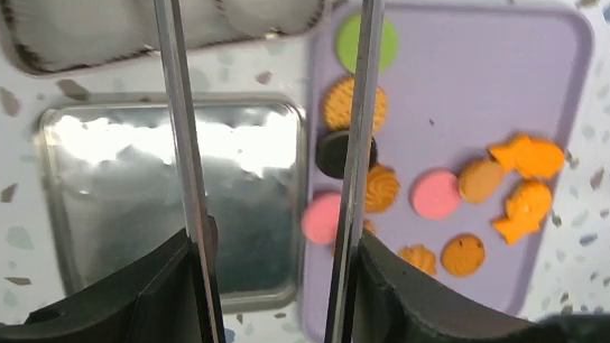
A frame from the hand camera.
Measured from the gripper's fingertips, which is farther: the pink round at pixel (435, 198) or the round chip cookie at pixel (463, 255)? The round chip cookie
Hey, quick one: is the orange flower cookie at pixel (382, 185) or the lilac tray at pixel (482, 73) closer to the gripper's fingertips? The orange flower cookie
